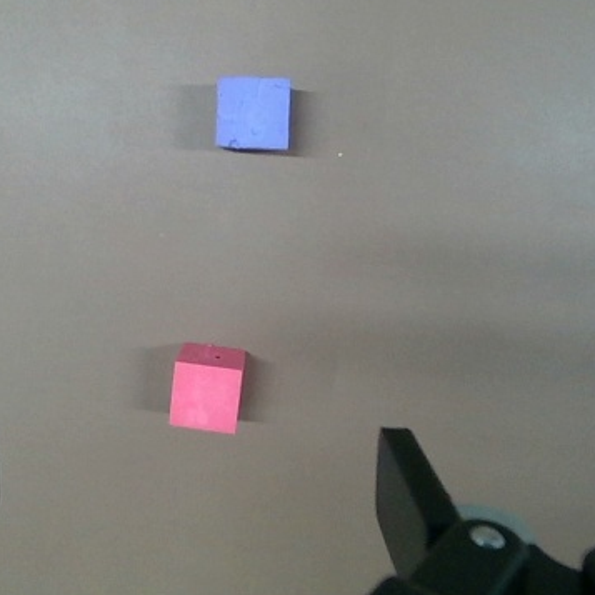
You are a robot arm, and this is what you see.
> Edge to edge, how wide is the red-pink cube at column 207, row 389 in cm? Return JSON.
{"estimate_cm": 6}
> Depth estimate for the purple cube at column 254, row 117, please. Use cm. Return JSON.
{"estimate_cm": 55}
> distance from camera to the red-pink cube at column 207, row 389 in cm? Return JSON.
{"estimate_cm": 57}
